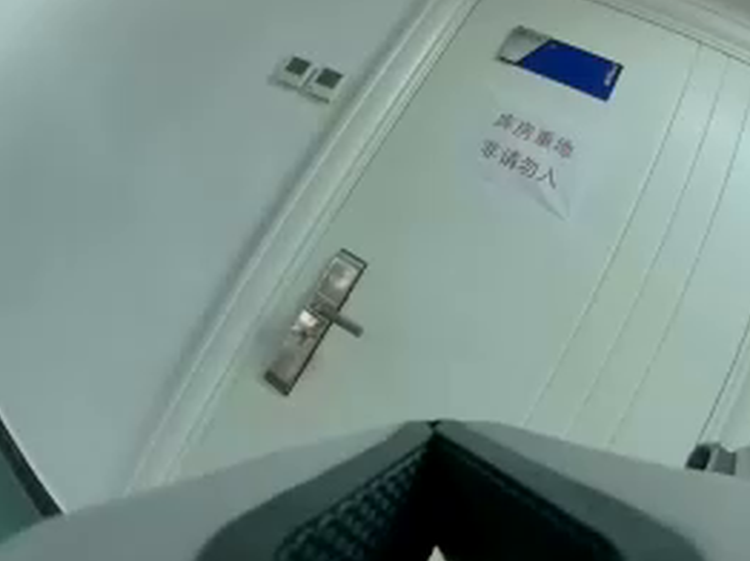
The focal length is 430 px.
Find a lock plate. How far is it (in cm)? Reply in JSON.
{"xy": [327, 324], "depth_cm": 88.7}
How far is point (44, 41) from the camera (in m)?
1.443
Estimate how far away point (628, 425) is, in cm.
73.2
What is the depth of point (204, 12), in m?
1.255
